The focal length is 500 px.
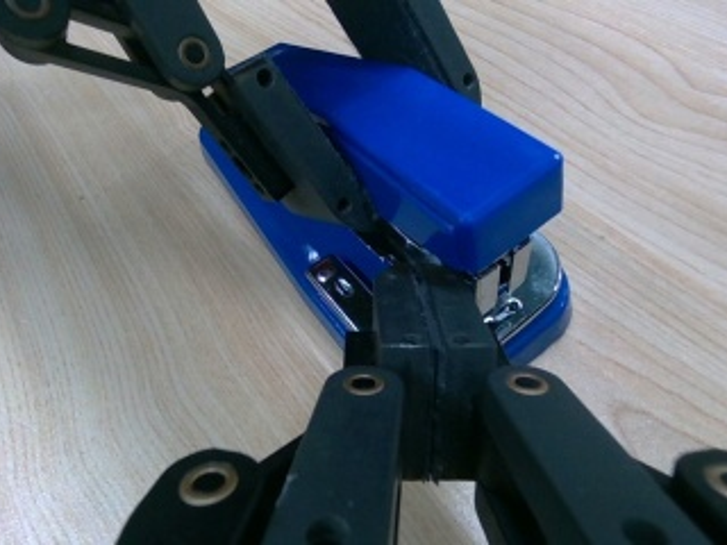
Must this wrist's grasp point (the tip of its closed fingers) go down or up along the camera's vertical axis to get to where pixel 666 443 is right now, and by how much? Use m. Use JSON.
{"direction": "down", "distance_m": 0.032}

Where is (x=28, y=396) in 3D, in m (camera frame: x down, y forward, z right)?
(0.034, 0.136, -0.092)

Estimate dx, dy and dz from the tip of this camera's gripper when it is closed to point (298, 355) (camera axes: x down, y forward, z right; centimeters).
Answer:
(1.6, 2.0, -2.8)

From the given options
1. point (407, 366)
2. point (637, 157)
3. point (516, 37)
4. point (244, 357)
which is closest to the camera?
point (407, 366)

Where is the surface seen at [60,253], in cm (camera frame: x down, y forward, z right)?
(-0.6, 16.5, -10.1)

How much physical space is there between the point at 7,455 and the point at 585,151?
189 mm

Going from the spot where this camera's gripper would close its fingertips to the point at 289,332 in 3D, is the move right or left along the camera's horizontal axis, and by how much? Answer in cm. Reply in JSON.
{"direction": "left", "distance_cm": 3.1}

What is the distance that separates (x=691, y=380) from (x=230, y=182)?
0.457ft

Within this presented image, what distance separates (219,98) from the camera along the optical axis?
0.093m

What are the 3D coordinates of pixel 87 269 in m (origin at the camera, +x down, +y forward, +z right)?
(-0.001, 0.159, -0.088)

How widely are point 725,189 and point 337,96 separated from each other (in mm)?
124

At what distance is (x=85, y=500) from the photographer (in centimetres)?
11.8

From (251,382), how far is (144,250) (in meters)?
0.063

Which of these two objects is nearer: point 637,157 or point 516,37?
point 637,157

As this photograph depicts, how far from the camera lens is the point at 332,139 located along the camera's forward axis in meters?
0.100

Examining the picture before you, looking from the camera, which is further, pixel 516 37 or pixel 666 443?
pixel 516 37

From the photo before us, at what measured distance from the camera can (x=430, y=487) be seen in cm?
10.4

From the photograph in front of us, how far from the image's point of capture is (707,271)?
5.15 inches

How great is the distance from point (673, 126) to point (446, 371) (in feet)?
0.485

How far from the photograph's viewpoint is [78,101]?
21.5 centimetres

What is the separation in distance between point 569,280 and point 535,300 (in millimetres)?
25

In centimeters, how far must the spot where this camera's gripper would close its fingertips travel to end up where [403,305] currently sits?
3.6

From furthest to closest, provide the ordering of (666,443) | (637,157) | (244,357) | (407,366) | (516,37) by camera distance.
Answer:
(516,37), (637,157), (244,357), (666,443), (407,366)

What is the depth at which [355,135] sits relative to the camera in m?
0.094

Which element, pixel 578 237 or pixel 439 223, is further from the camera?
pixel 578 237

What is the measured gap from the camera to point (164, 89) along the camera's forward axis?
0.084 metres

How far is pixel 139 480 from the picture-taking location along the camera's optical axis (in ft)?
0.390
